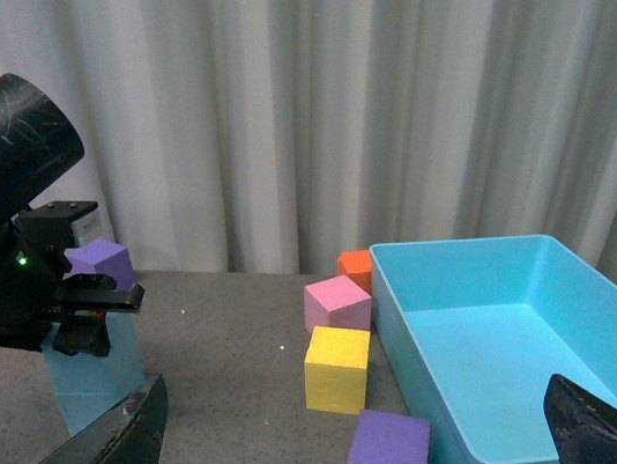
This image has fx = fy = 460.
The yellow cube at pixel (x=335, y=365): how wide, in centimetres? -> Somewhere near 5.8 cm.
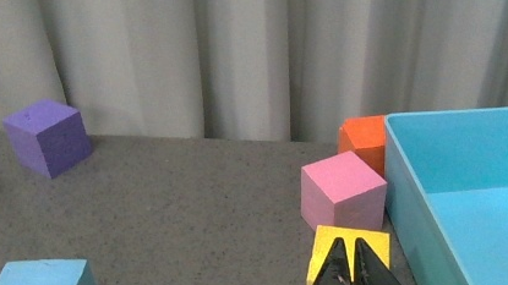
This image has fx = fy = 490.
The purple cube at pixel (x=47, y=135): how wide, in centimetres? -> Somewhere near 8.5 cm.
